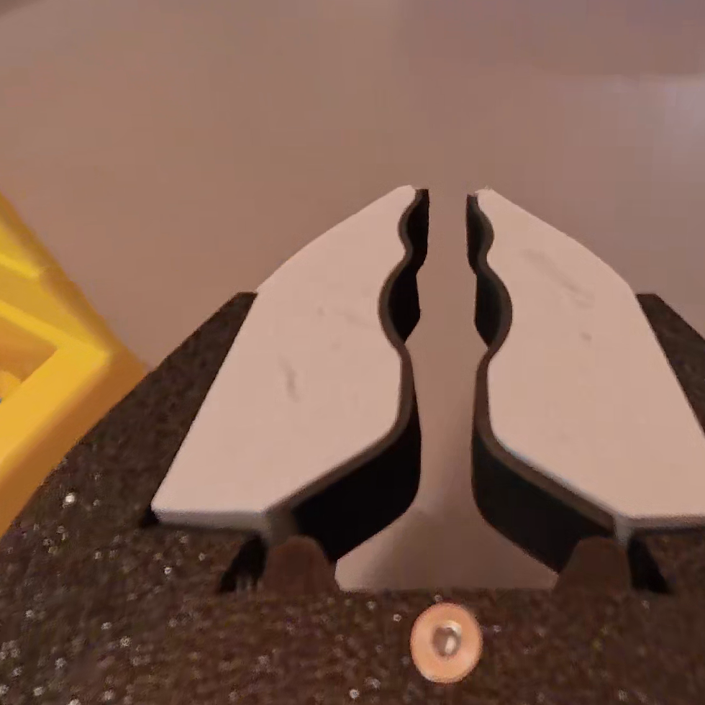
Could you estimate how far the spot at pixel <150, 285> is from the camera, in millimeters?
I'd say 236 mm.
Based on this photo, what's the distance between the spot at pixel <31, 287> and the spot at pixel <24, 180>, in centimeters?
Around 16.5 cm, point to point.
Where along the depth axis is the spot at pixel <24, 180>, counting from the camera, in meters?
Its depth is about 0.278 m.
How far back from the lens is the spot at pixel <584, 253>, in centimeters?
About 9.6 cm.
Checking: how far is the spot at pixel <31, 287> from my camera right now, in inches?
Estimated at 5.7 in.
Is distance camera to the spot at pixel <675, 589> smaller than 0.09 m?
Yes
